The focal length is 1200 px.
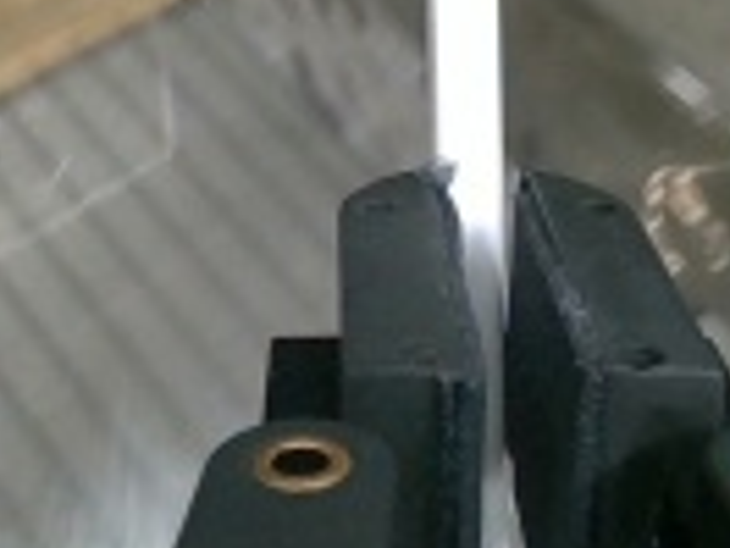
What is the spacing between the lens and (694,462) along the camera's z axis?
0.246 ft

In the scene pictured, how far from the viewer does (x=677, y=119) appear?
0.163 meters

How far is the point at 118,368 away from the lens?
210mm

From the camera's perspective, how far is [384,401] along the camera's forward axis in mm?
77

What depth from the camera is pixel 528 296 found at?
91 mm

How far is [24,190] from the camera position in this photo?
22.7cm

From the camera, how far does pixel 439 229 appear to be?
94mm

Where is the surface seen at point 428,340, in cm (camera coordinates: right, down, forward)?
(0.4, 0.4, 7.9)

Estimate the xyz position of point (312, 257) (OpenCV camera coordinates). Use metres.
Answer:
(-0.010, -0.003, 0.223)

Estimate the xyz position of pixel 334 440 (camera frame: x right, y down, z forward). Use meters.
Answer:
(-0.002, 0.010, 0.073)

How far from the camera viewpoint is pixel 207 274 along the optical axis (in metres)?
0.220

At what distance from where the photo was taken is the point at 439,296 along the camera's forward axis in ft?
0.279
